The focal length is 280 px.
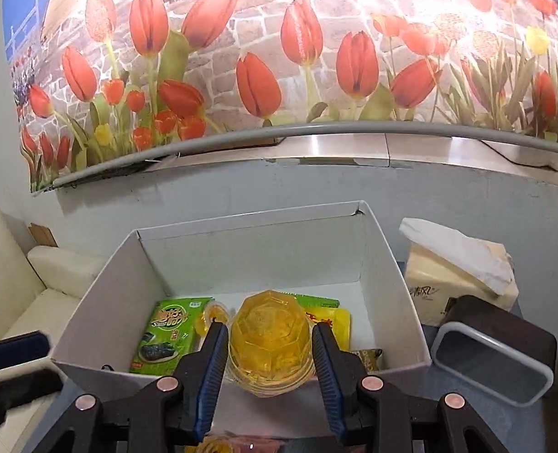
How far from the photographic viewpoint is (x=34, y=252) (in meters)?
0.88

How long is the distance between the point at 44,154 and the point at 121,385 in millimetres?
699

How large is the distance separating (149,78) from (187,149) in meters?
0.15

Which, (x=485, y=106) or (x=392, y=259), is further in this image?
(x=485, y=106)

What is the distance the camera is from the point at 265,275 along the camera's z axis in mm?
356

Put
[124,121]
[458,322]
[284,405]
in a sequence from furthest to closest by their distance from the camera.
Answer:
[124,121]
[458,322]
[284,405]

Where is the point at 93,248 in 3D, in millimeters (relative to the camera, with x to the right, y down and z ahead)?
(-610, 57, 776)

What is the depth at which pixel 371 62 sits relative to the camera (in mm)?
322

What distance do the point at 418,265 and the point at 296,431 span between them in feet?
0.65

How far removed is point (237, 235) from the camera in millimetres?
326

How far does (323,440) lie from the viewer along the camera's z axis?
0.19 metres

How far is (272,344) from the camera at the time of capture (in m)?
0.10

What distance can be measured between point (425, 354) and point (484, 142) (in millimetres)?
524

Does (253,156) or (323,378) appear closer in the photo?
(323,378)

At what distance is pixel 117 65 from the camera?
1.257 feet

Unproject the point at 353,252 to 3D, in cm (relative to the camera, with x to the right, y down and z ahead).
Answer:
(9.1, 3.0, 33.3)

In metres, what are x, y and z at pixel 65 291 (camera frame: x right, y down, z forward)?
(-0.836, 0.232, 0.842)

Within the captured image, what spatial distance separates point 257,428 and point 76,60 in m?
0.66

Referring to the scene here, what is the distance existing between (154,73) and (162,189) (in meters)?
0.25

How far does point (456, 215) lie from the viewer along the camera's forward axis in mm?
387

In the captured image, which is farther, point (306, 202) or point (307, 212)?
point (306, 202)

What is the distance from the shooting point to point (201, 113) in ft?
1.36

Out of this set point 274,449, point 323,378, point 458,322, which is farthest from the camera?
point 458,322
